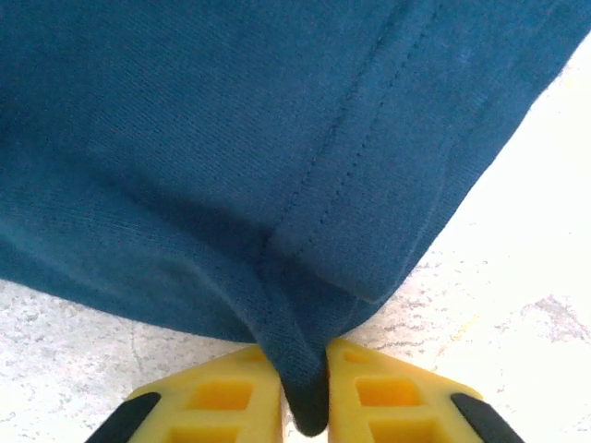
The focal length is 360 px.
Input: Could you estimate how far the spot at x=74, y=363 is from the camera?
Output: About 9.2 centimeters from the camera.
Input: distance camera the sleeve hem at pixel x=308, y=387
Output: Looks like 7.7 centimeters.
Input: Where along the depth axis is the spot at x=226, y=185, counting from the camera?
Output: It's 7.4 centimeters away.
Input: The spot at x=36, y=415 vs the spot at x=123, y=245: how much deeper into the scene is the first?
Output: 2.4 centimeters, approximately.
Input: Which has the larger distance to the camera, the spot at x=155, y=407 or the spot at x=112, y=353?
Output: The spot at x=112, y=353 is farther.
Input: Could you estimate how far the spot at x=445, y=99 is from the camera?
Output: It's about 7.2 centimeters away.
Input: How far would I have to move to get from the spot at x=112, y=353 to the sleeve hem at pixel x=308, y=387 in a straight line?
Output: That's roughly 5.2 centimeters.
